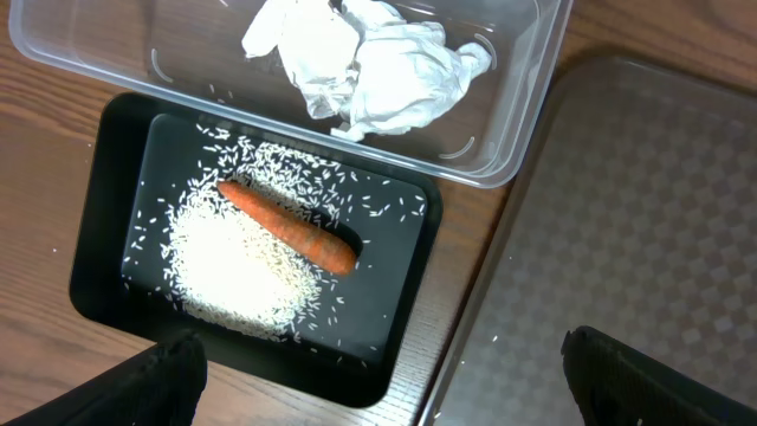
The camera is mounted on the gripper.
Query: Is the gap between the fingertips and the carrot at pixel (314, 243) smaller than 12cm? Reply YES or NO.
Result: NO
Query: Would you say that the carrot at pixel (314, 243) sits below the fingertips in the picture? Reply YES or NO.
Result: NO
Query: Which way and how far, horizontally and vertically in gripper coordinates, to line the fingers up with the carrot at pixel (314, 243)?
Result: left: 5.2cm, down: 8.1cm
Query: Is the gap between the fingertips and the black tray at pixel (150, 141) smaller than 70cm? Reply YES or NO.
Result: YES
